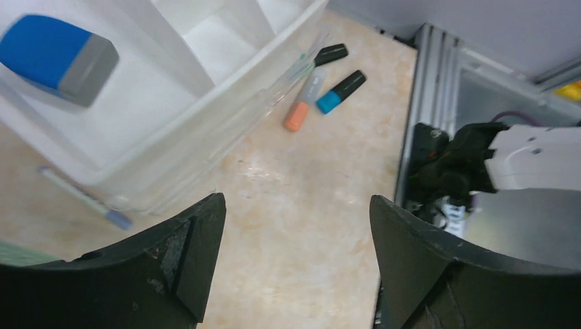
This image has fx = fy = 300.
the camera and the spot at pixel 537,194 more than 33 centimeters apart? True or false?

true

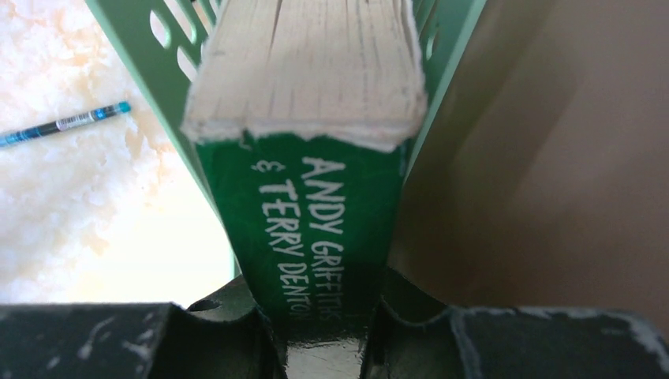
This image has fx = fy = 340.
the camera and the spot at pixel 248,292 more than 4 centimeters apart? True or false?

true

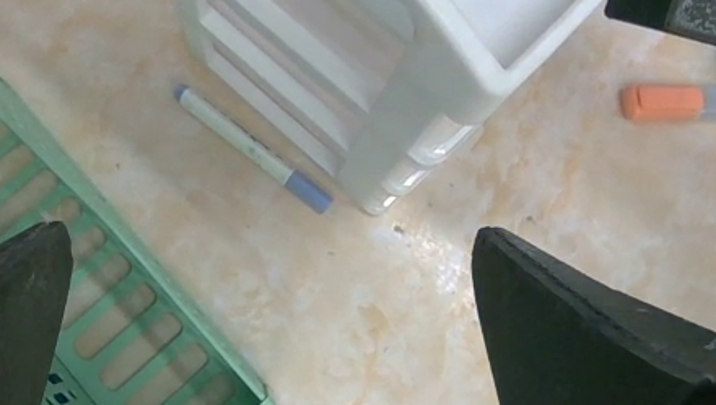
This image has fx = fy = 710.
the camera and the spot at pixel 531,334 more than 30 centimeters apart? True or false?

false

